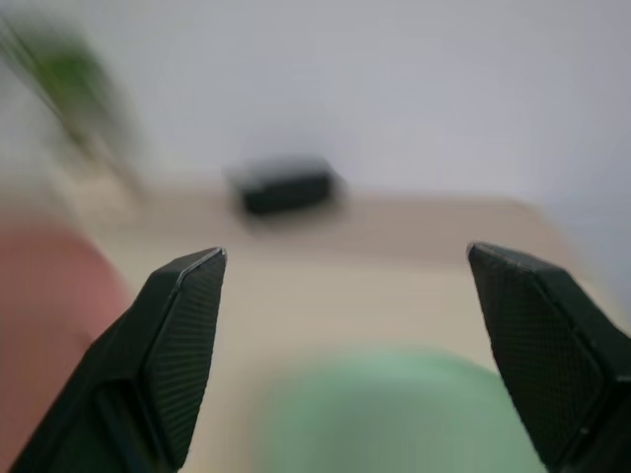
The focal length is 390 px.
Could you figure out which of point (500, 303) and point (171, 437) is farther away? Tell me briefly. Point (500, 303), I'd say.
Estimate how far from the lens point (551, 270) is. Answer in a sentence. The camera is 2.9 inches from point (551, 270).
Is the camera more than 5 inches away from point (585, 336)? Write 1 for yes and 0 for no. 0
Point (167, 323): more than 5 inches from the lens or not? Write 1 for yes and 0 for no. 0
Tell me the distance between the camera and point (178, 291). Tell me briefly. Somewhere near 2.8 inches.
